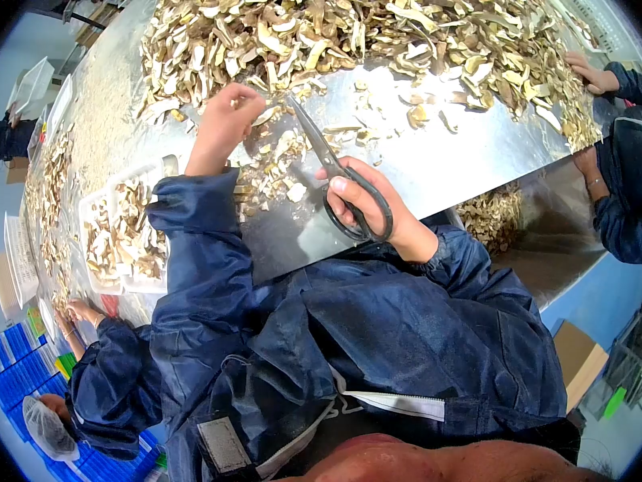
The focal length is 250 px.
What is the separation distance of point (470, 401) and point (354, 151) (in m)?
0.330

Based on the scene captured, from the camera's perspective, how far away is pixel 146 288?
0.443m

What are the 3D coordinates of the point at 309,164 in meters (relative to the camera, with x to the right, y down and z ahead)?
(-0.018, -0.112, 0.353)

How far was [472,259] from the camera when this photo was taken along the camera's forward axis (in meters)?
0.314

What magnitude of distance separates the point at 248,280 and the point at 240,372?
0.462 feet

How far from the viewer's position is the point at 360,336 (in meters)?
0.189

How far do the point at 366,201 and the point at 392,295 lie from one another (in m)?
0.108

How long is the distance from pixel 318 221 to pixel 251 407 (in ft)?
0.876

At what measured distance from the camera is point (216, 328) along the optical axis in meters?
0.280

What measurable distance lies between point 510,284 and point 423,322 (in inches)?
8.16

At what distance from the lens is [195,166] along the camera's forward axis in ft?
0.825

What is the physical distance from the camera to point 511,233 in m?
0.782

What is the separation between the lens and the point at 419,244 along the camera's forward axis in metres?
0.303

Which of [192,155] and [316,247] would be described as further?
[316,247]

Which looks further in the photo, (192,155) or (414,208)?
(414,208)

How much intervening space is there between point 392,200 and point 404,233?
46mm

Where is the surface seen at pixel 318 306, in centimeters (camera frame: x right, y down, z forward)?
(-0.3, 6.0, 22.2)

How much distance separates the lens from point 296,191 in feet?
1.169

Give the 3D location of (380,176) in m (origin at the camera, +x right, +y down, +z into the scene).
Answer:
(0.071, -0.077, 0.284)

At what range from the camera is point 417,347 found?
0.174 metres
